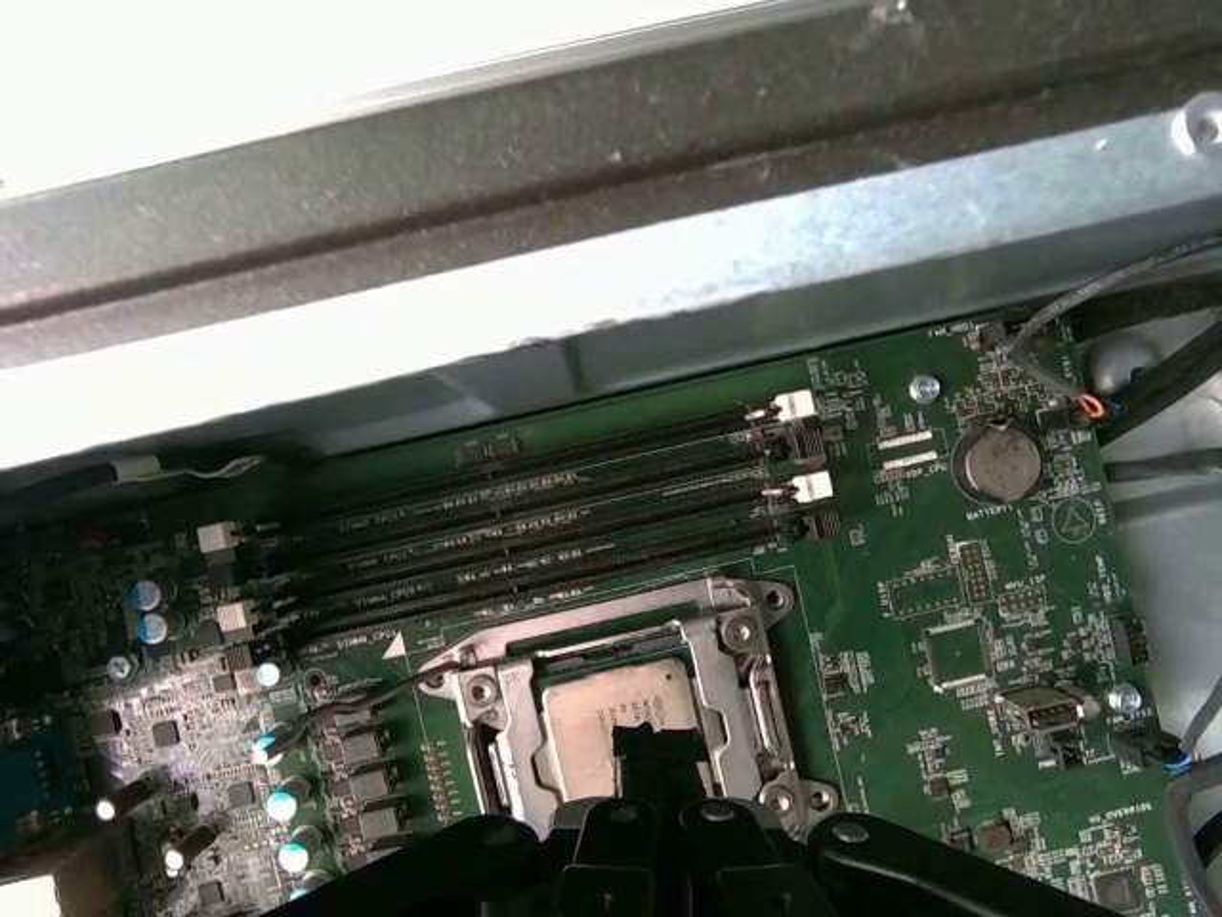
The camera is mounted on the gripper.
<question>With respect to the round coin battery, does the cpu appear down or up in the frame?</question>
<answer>Down.</answer>
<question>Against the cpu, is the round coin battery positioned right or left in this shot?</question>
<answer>Right.</answer>
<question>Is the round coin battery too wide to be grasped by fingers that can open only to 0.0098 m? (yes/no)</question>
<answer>Yes.</answer>
